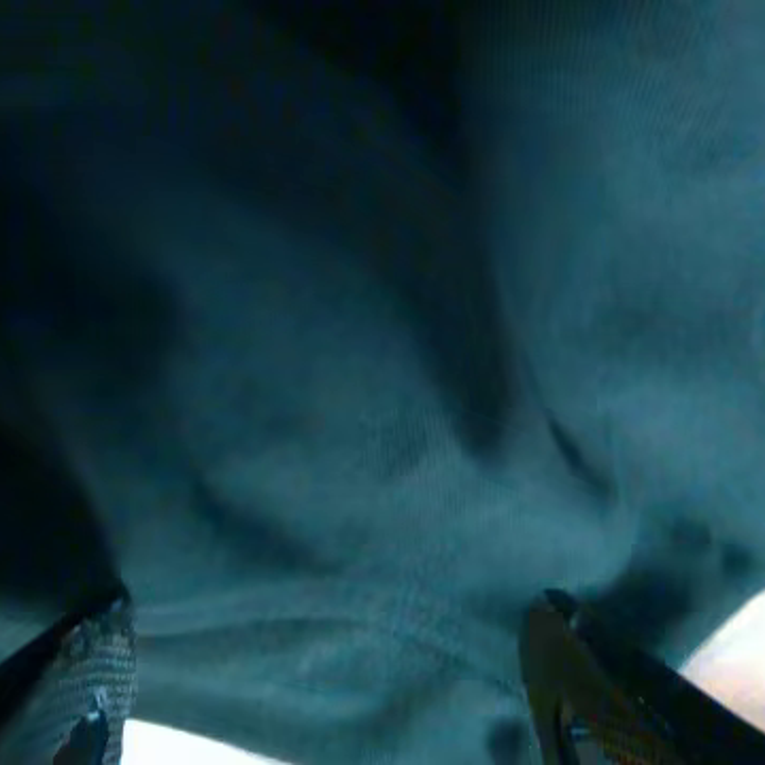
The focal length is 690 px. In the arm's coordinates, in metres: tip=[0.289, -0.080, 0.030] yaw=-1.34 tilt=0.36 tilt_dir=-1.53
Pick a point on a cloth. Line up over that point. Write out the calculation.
Cloth: pixel (394, 332)
Going straight down, the gripper lands at: (252, 465)
Offset right in the picture: about 0.028 m
Offset up in the picture: about 0.023 m
Picture right, in the arm's axes = (cos(yaw), sin(yaw)) = (cos(-1.34), sin(-1.34)) = (0.229, -0.973)
Picture up, in the arm's axes = (-sin(yaw), cos(yaw)) = (0.973, 0.229)
Move = offset right * picture right + offset up * picture up = 0.028 * (0.229, -0.973) + 0.023 * (0.973, 0.229) = (0.029, -0.022) m
Target = tip + move = (0.289, -0.080) + (0.029, -0.022) = (0.318, -0.102) m
Length of the move = sqrt(0.029^2 + (-0.022)^2) = 0.036 m
Lined up already (within 0.02 m)? 0.036 >= 0.02, so no
